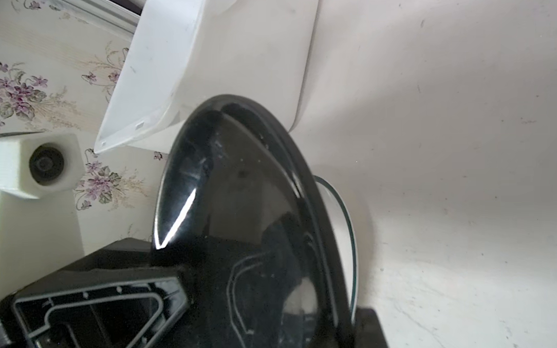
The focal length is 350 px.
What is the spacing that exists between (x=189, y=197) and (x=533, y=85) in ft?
0.709

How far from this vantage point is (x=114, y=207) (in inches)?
31.35

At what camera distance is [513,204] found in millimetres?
193

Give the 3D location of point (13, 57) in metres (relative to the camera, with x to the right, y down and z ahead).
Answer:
(-0.475, -0.206, 0.715)

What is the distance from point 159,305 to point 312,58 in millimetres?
326

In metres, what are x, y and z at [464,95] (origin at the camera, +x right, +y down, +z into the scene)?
(0.140, -0.054, 0.235)

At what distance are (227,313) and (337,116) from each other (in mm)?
237

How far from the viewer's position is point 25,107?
72.6 cm

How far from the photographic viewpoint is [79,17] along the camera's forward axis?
76.9cm

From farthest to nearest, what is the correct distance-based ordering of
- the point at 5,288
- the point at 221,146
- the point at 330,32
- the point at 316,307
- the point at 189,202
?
the point at 330,32, the point at 5,288, the point at 189,202, the point at 221,146, the point at 316,307

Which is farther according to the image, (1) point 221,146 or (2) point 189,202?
(2) point 189,202

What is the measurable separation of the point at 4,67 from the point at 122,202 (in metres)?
0.306

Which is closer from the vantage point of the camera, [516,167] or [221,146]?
[221,146]

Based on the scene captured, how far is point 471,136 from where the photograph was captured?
0.735 ft

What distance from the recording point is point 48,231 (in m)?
0.226

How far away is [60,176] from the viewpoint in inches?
8.83

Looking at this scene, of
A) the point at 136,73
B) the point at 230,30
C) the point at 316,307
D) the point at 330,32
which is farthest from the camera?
the point at 136,73

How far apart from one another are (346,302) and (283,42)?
0.353 meters

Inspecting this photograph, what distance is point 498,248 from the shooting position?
0.196 metres

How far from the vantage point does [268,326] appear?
5.59 inches

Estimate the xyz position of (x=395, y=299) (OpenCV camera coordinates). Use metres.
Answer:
(0.087, 0.085, 0.252)

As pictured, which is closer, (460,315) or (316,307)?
(316,307)
